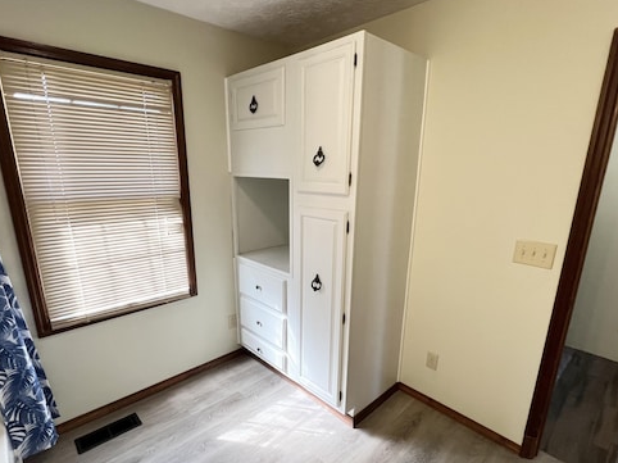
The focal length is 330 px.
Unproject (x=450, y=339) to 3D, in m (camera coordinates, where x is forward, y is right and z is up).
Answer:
(1.95, 0.85, -0.66)

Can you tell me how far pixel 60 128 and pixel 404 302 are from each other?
217 centimetres

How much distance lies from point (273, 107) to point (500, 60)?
45.6 inches

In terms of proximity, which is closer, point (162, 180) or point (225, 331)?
point (162, 180)

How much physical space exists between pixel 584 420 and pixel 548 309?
103cm

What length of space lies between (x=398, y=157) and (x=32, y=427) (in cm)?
231

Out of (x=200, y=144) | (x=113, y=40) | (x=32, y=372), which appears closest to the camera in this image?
(x=32, y=372)

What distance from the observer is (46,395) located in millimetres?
1658

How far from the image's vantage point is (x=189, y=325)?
7.50ft

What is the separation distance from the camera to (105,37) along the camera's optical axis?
1.80 metres

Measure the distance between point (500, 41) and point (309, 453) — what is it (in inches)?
90.6

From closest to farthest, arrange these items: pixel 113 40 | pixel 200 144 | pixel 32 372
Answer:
pixel 32 372 < pixel 113 40 < pixel 200 144

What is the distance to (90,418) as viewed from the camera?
1889 mm

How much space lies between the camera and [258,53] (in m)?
2.44

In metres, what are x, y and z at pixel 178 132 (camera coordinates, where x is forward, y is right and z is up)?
(2.08, -0.81, 0.60)

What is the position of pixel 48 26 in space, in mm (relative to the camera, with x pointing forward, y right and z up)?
(1628, -1252, 971)

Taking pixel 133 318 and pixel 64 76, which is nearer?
pixel 64 76

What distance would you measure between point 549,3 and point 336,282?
1.54 m

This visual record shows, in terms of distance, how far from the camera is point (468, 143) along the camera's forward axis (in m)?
1.79

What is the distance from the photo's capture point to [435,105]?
191 cm

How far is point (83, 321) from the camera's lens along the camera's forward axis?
1.82 m

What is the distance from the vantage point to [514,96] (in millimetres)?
1629

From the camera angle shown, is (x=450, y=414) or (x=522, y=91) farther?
(x=450, y=414)
